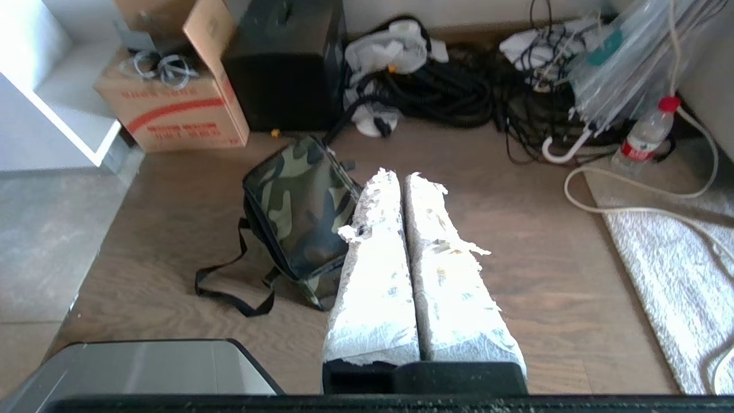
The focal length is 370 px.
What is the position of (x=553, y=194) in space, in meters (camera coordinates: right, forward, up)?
(0.444, 0.887, 0.032)

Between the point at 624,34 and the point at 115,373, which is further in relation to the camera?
the point at 624,34

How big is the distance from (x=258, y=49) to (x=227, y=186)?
13.95 inches

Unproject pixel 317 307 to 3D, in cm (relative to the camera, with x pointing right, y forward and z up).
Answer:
(-10.6, 76.6, -20.5)

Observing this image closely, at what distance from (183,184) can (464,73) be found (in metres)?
0.860

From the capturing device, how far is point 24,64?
1.094 metres

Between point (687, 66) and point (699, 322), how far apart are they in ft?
1.665

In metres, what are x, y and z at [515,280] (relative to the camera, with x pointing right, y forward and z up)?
(0.306, 0.771, -0.152)

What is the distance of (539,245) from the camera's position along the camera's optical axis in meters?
0.814

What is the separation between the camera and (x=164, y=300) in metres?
0.806

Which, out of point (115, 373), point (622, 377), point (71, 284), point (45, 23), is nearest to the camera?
point (115, 373)

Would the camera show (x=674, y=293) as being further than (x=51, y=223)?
No

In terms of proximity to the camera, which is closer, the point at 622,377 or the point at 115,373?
the point at 115,373

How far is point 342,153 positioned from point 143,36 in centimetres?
55.3

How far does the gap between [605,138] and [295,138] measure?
82.9cm

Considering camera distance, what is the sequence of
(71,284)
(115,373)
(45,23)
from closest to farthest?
(115,373) < (71,284) < (45,23)

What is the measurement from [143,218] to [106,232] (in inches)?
3.61

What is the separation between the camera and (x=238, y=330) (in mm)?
752

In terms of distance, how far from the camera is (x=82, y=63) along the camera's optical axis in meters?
1.181

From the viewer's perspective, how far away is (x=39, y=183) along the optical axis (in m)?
1.047

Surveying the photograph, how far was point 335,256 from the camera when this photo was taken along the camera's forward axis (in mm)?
648

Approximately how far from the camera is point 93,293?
82.9 cm

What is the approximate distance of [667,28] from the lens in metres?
0.680
